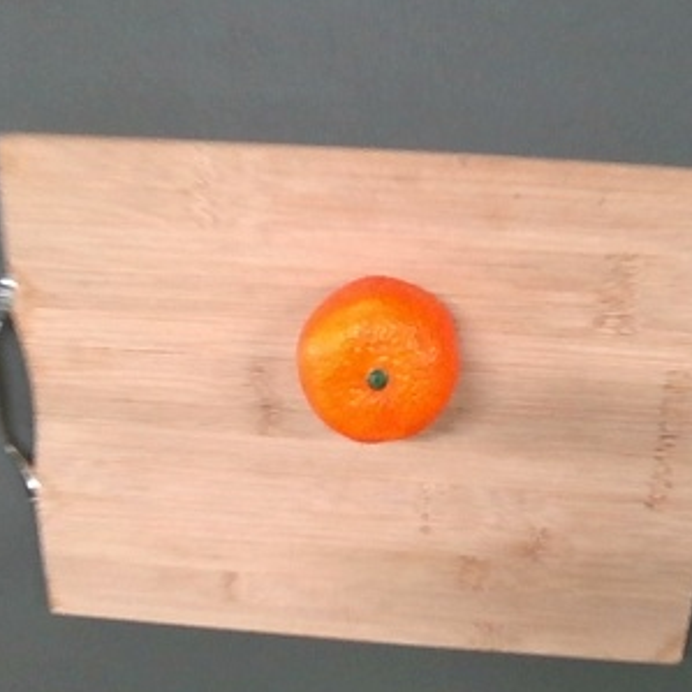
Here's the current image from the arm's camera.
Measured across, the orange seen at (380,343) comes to 6.6 centimeters.
